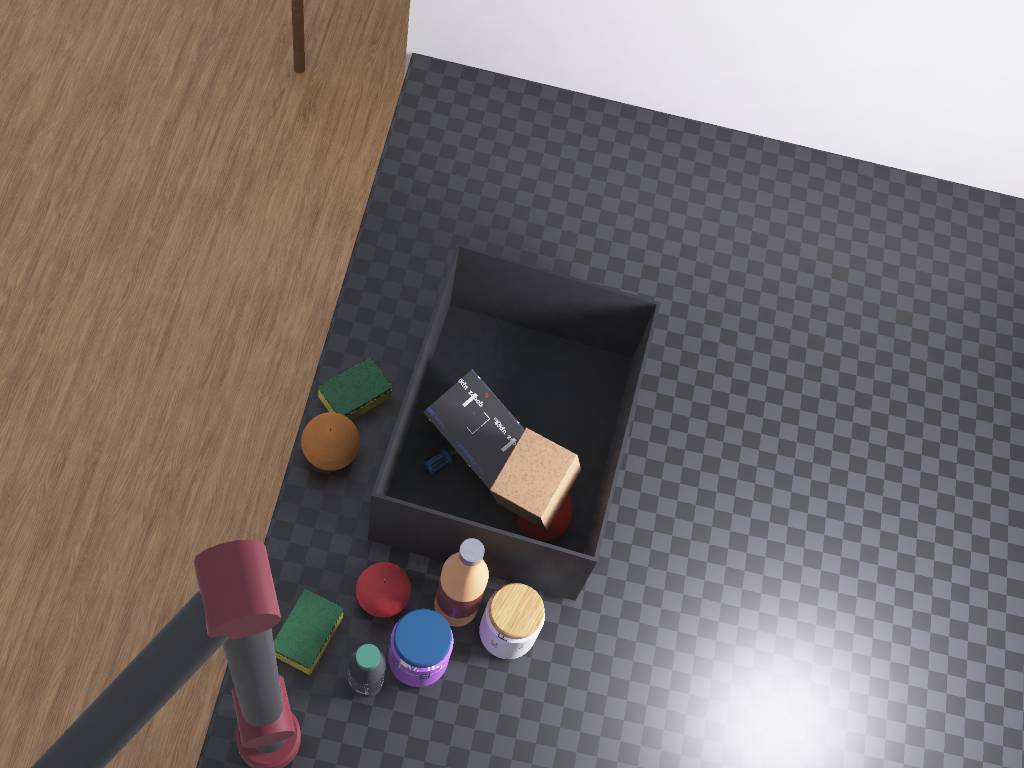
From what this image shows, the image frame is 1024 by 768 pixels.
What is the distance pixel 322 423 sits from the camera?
181.7cm

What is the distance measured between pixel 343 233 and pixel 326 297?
0.179 m

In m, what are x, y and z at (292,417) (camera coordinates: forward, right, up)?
(2.893, -0.483, -0.074)

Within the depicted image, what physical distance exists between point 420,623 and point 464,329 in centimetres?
50.1

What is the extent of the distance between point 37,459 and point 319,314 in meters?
0.687

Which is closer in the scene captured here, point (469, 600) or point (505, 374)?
point (469, 600)

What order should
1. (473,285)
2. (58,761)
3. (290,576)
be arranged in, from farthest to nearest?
1. (473,285)
2. (290,576)
3. (58,761)

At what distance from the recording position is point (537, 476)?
1714mm

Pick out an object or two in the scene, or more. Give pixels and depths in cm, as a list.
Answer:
- box (536, 478): 171.3 cm

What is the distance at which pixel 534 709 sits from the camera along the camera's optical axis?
1.751 metres

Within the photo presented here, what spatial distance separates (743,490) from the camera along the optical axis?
76.02 inches

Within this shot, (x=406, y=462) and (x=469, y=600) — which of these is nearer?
(x=469, y=600)

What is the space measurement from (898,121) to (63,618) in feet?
6.041

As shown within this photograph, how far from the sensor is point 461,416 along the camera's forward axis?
72.02 inches

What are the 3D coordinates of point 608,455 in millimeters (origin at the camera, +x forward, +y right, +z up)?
(1921, 141, -104)

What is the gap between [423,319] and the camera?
1991 mm

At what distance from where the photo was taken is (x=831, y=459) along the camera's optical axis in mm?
1971

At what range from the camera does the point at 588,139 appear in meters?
2.179
